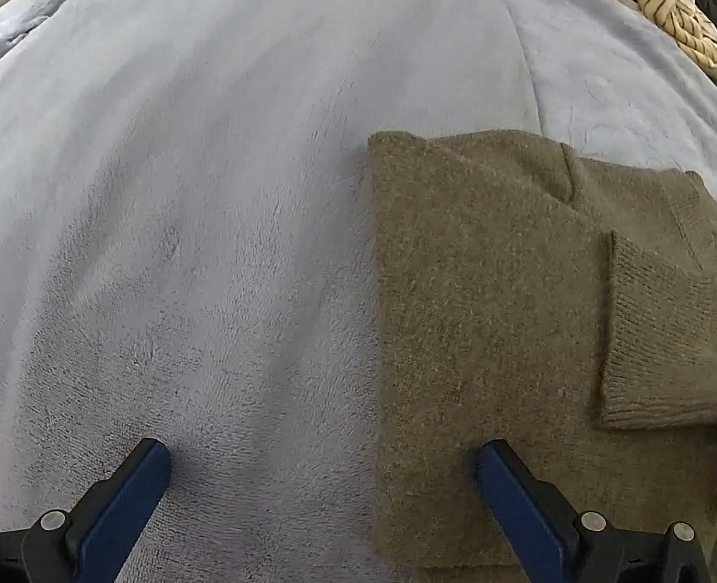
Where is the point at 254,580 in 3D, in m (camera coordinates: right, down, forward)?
(-0.033, 0.096, 0.093)

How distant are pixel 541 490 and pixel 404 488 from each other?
50 millimetres

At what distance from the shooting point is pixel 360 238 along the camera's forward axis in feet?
0.468

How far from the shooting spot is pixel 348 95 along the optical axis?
176 mm

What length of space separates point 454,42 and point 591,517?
0.943ft

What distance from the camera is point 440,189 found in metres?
0.151

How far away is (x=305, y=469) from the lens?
0.111 meters

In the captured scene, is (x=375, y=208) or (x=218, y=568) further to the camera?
(x=375, y=208)

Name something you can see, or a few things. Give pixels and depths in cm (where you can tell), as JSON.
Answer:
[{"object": "ribbed cuff", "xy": [680, 345]}, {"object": "lilac fleece blanket", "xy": [151, 237], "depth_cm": 13.3}, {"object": "olive knit sweater", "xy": [488, 309], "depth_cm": 13.8}]

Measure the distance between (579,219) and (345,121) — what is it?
125 mm

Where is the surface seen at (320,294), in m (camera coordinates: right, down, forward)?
(-0.013, 0.001, 0.133)

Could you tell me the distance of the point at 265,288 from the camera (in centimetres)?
13.0

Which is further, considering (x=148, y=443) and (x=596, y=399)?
(x=596, y=399)

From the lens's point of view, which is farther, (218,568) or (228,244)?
(228,244)

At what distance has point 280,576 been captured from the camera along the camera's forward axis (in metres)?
0.096

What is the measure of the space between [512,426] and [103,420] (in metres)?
0.153

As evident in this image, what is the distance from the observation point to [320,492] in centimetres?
10.9

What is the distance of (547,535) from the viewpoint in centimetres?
6.4
